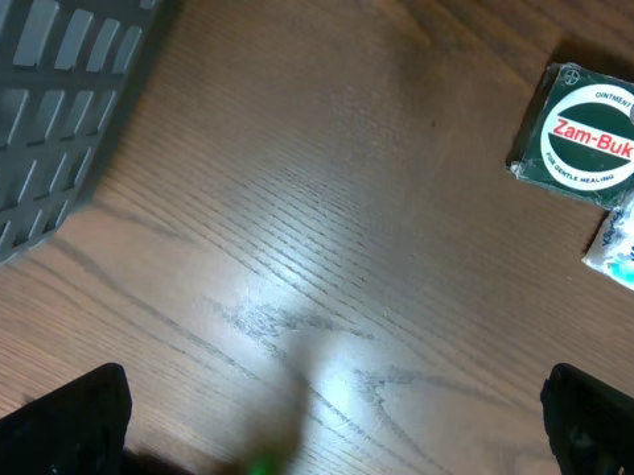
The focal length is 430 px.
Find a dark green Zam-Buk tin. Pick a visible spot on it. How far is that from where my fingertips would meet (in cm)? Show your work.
Where the fingertips would meet: pixel (327, 390), depth ~ 9.5 cm
Dark green Zam-Buk tin: pixel (585, 147), depth ~ 23.0 cm
Ahead = object depth - fingertip depth = 23.0 - 9.5 = 13.5 cm
Right of the fingertips ~ 13.8 cm
Down from the fingertips ~ -8.3 cm
Total distance = sqrt(ahead**2 + right**2 + down**2) = sqrt(13.5**2 + 13.8**2 + (-8.3)**2) = 21.0 cm
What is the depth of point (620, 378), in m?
0.286
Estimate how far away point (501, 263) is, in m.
0.277
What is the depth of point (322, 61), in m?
0.260
